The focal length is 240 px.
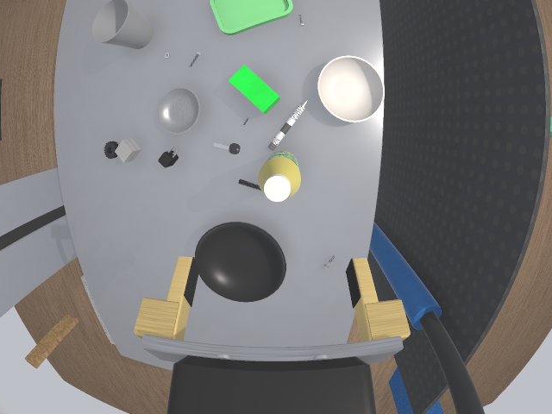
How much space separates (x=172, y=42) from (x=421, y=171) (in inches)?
30.46

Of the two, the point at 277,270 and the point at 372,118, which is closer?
the point at 372,118

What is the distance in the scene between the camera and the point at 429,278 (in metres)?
0.611

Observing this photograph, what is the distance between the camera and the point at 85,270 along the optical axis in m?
0.560

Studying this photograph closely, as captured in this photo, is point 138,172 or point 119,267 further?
point 119,267

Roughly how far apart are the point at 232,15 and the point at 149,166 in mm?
341

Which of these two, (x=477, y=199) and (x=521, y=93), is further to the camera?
(x=477, y=199)

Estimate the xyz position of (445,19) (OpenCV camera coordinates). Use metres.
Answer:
(0.469, -0.517, 0.416)

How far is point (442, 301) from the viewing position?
1.721ft

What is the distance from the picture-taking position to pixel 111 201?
1.584ft

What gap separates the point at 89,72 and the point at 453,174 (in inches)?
36.71

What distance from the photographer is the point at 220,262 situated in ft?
1.646

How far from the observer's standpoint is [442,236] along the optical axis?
56.2 cm

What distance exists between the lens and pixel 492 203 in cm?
37.1

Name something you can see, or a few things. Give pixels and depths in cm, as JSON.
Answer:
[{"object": "charger", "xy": [169, 158], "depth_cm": 40.9}, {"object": "block", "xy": [254, 89], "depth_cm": 35.8}, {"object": "key", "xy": [230, 147], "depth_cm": 43.0}, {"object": "bowl", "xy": [351, 89], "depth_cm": 38.4}, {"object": "bottle", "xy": [279, 182], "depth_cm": 27.1}, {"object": "marker", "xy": [288, 125], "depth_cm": 40.4}]

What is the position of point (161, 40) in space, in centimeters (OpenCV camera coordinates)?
(-22.7, -33.2, 37.0)

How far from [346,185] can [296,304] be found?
0.291 m

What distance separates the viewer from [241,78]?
0.354 metres
